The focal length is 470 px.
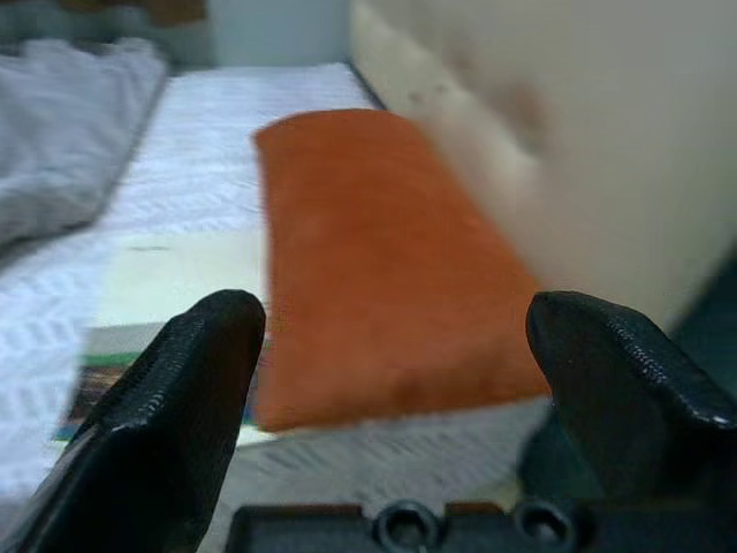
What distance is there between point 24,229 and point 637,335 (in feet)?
1.928

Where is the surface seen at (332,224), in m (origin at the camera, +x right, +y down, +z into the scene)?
(-0.033, -0.044, 0.418)

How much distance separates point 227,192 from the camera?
62.8cm

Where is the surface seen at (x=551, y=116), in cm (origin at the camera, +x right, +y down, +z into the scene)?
(15.7, -13.5, 40.2)

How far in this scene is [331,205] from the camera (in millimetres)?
440

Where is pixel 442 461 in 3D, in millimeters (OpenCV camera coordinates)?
(68, 174, 432)

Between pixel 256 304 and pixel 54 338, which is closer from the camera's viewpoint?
pixel 256 304

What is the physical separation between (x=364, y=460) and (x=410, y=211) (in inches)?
8.63

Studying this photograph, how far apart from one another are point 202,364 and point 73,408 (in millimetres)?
376

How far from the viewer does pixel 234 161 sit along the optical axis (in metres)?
0.702

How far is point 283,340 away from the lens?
1.113 ft

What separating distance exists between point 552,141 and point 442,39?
0.278 metres

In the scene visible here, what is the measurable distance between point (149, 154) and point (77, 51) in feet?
1.417

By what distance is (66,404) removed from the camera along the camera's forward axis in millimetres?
375

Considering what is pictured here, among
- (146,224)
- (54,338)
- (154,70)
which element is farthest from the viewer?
(154,70)

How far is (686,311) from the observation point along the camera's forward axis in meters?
0.335

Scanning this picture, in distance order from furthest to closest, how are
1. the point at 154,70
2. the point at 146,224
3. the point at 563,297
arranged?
the point at 154,70
the point at 146,224
the point at 563,297

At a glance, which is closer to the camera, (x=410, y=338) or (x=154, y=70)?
(x=410, y=338)

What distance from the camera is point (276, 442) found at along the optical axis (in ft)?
1.206

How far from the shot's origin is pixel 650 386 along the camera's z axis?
0.212 ft

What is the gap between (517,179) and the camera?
453mm

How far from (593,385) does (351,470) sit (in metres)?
0.360

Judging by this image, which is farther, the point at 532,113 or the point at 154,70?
the point at 154,70
